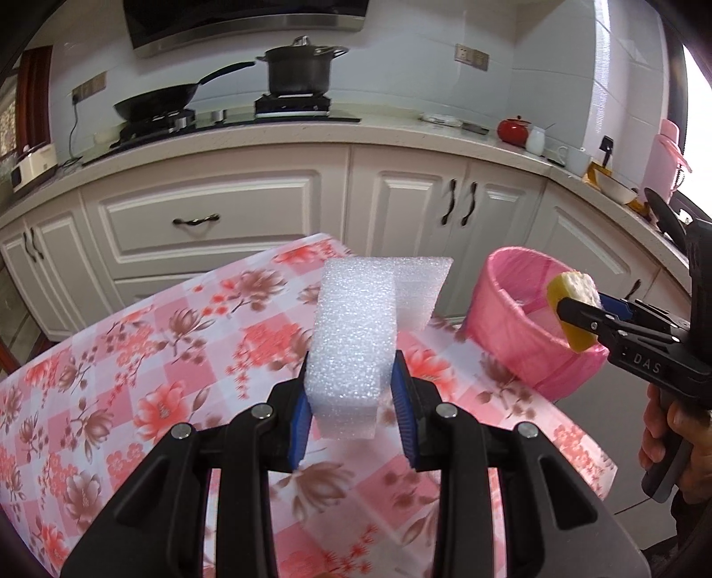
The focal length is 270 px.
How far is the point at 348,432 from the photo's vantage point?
130 mm

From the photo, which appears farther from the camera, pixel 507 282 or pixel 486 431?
pixel 507 282

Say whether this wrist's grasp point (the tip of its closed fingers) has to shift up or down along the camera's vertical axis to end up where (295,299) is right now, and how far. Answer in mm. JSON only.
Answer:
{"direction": "up", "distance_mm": 24}

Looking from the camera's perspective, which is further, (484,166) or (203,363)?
(484,166)

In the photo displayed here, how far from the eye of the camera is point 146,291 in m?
0.665

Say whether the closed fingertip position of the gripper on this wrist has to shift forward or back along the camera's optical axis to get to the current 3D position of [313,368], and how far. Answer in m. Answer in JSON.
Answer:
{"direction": "back", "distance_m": 0.023}

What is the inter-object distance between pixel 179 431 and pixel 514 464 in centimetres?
9.9

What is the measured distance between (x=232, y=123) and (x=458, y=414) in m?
0.646

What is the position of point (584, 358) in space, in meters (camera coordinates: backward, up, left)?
(-0.233, -0.079, -0.274)

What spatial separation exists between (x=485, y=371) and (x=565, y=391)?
0.133 meters

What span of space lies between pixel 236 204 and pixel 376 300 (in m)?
0.563

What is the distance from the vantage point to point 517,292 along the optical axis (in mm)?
452

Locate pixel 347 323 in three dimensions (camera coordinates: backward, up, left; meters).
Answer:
(-0.121, -0.014, 0.003)

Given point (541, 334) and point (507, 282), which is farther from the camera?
point (507, 282)

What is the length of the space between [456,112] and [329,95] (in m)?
0.568

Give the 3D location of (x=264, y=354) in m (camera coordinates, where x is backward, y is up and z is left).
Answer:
(-0.295, -0.071, 0.102)

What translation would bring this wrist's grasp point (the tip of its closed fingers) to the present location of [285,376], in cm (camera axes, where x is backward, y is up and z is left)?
(-14.6, -5.5, 7.3)

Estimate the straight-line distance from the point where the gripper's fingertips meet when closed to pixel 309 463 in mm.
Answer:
146

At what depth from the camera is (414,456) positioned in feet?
0.221

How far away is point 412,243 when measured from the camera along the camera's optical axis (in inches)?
28.62

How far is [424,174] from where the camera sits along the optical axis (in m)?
0.597

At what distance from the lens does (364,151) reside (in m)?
0.539

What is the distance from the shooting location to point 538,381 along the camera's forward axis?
278 mm

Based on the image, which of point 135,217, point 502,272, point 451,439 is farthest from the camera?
point 135,217

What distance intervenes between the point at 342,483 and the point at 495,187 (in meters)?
0.749

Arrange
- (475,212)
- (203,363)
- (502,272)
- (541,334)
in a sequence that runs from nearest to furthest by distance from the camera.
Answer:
(541,334), (203,363), (502,272), (475,212)

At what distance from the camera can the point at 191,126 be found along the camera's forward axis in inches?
19.36
